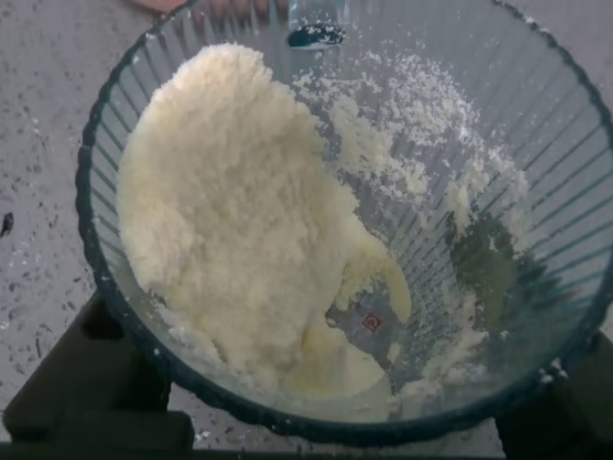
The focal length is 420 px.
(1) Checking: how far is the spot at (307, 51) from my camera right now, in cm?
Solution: Approx. 11.3 centimetres.
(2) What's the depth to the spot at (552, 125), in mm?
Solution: Approx. 96 millimetres.
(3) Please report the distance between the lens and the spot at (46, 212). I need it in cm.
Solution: Approx. 17.8 centimetres.
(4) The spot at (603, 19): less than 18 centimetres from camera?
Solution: No.
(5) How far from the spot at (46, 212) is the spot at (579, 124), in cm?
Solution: Approx. 19.5 centimetres.
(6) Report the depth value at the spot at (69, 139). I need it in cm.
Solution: Approx. 19.1 centimetres.
